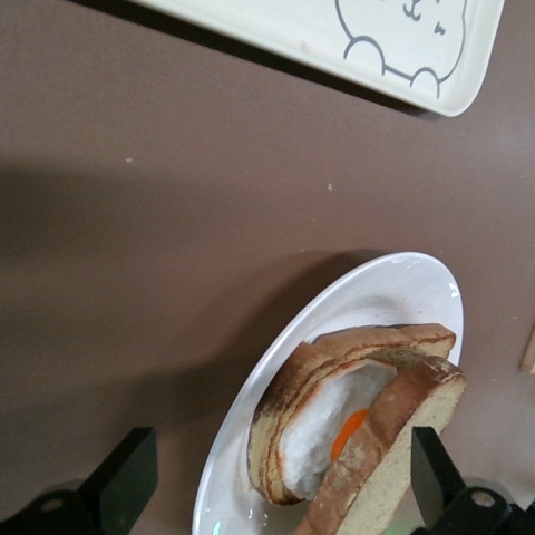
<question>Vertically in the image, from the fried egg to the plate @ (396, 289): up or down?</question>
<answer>Up</answer>
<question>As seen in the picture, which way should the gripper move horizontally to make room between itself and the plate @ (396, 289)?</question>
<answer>Left</answer>
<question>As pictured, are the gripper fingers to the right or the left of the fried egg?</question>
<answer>Left</answer>
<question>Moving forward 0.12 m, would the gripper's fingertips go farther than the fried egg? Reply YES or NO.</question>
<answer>YES</answer>
